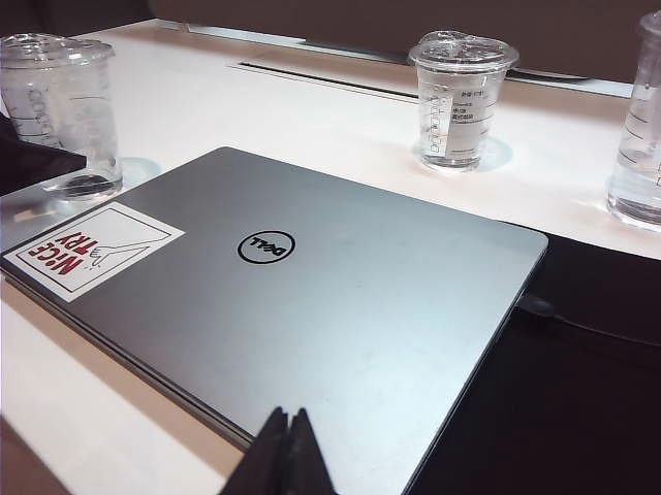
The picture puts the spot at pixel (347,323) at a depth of 27 centimeters.
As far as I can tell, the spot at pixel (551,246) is 35 centimeters from the camera.
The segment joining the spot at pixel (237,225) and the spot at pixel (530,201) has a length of 26 centimeters.
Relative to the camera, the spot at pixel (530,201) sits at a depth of 42 centimeters.
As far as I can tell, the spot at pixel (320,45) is 91 centimeters from the camera.
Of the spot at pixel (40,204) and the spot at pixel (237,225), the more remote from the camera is the spot at pixel (40,204).
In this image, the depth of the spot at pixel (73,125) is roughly 38 centimeters.
